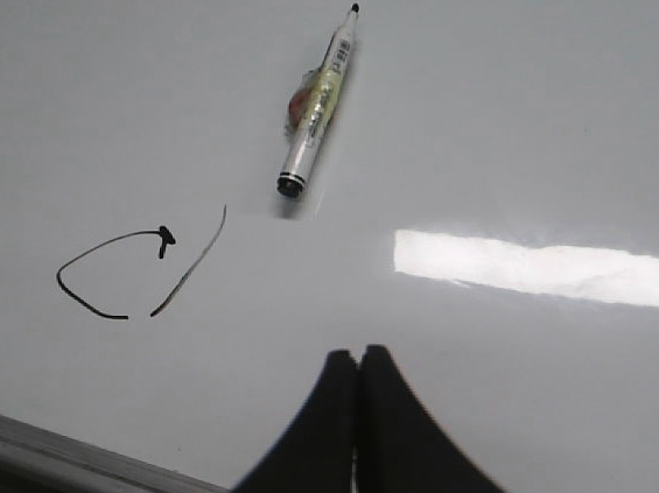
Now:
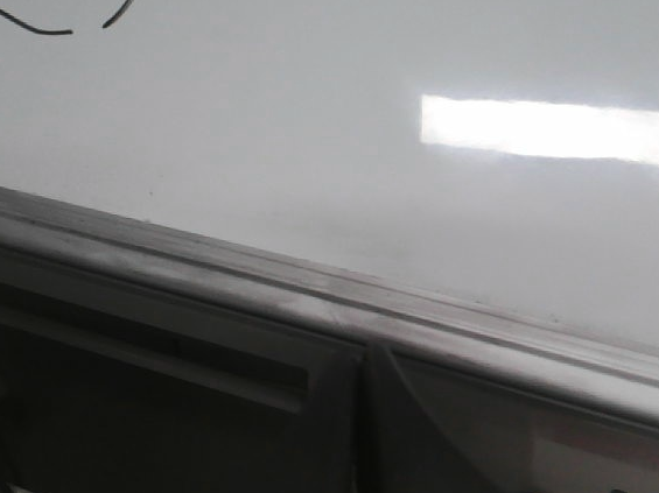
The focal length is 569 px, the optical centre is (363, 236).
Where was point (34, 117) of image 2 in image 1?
[95, 381]
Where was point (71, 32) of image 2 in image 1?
[127, 317]
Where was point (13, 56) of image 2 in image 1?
[82, 332]
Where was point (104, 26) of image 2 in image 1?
[152, 314]
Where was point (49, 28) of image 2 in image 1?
[111, 313]
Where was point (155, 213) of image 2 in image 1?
[180, 464]
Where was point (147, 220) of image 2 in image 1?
[174, 469]
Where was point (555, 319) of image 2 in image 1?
out of view
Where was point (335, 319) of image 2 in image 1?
out of view
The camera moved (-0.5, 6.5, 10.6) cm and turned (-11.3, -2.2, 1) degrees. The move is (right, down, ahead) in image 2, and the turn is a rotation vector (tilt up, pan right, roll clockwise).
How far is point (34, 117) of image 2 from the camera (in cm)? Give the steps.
Same point in image 1: (95, 381)
Lens distortion: small
With the camera's turn undone = (95, 381) rotated by (11.3, 2.2, -1) degrees = (130, 269)
Shift in y = 269 - 117 = 152 px
Pixels from centre = 269 - 236 = 33 px
Depth = (focal length × move down - pixels from centre × move ahead) / shift = (569 × 6.5 - 33 × 10.6) / 152 = (3698.5 - 349.8) / 152 = 3348.7 / 152 = 22.0 cm
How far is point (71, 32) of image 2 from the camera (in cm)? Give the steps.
Same point in image 1: (127, 317)
Lens distortion: small
With the camera's turn undone = (127, 317) rotated by (11.3, 2.2, -1) degrees = (155, 208)
Shift in y = 208 - 32 = 176 px
Pixels from centre = 208 - 236 = -28 px
Depth = (focal length × move down - pixels from centre × move ahead) / shift = (569 × 6.5 - (-28) × 10.6) / 176 = (3698.5 - (-296.8)) / 176 = 3995.3 / 176 = 22.7 cm
